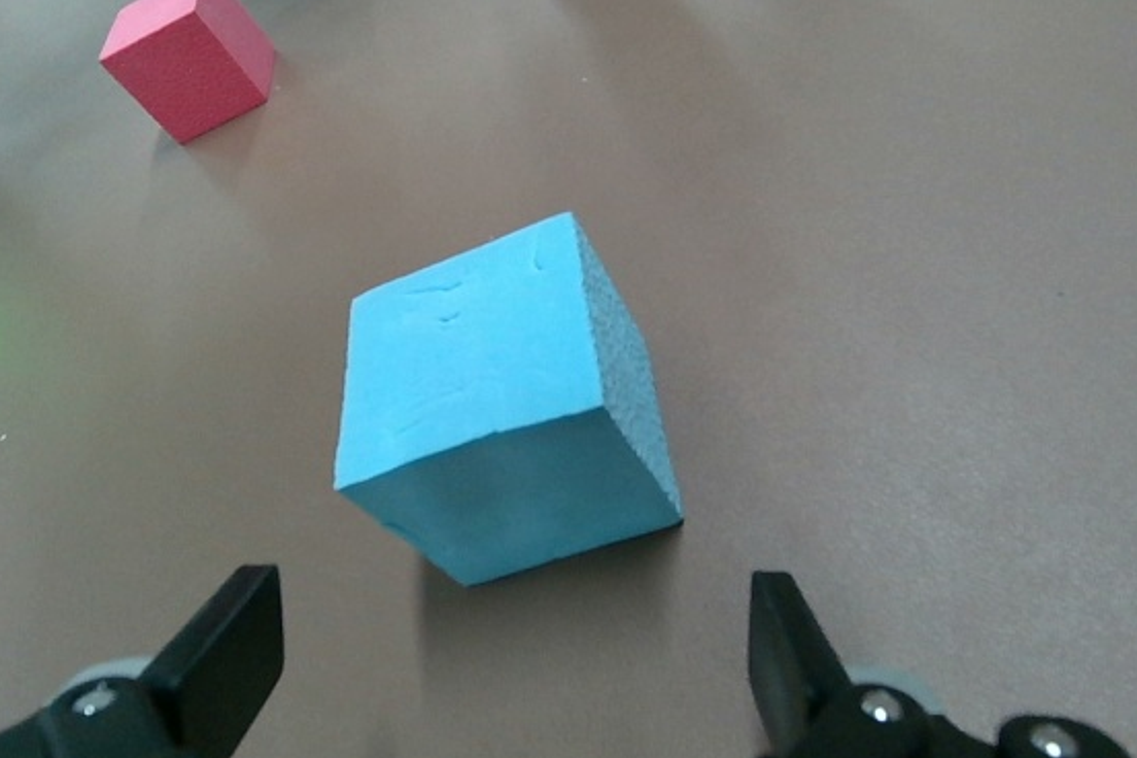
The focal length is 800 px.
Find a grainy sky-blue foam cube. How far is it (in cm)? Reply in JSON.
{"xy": [503, 443], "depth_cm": 16.8}
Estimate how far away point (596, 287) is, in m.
0.194
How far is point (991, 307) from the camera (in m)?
0.206
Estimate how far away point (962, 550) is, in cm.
17.4
